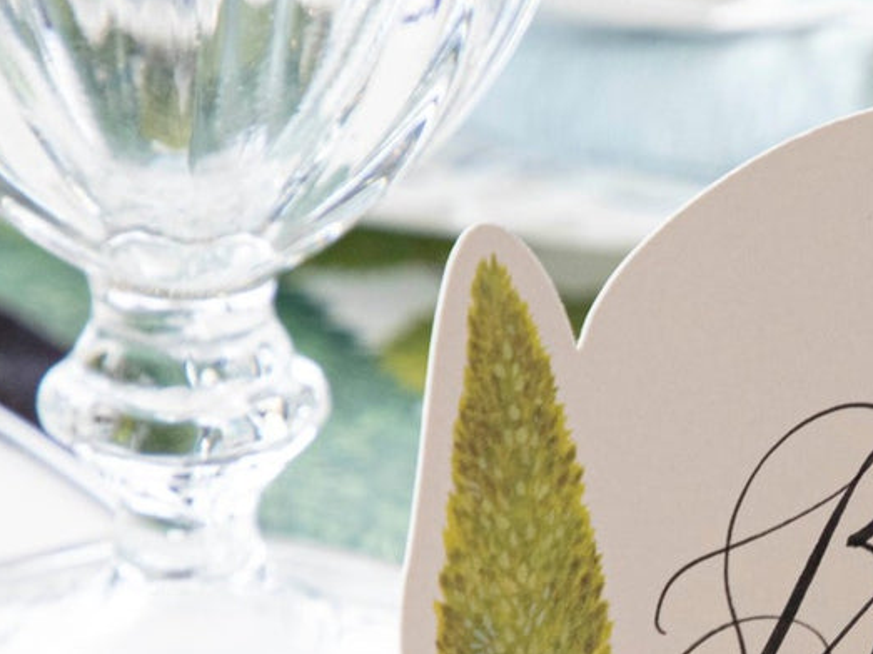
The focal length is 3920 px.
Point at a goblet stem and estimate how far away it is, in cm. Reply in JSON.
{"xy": [182, 424], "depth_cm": 37.5}
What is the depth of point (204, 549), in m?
0.396
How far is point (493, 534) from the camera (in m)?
0.302
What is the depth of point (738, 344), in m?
0.310
